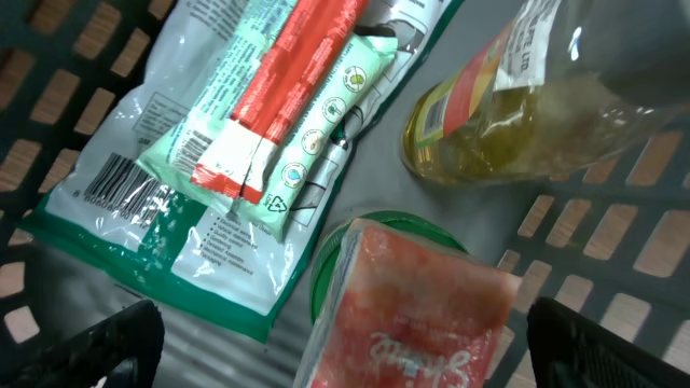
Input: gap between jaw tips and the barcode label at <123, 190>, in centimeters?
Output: About 14.6cm from the barcode label at <123, 190>.
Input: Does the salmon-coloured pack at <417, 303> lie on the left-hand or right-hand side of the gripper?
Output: The salmon-coloured pack at <417, 303>? right.
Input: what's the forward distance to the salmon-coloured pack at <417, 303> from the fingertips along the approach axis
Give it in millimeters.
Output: 8mm or so.
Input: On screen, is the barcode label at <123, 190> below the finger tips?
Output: No.
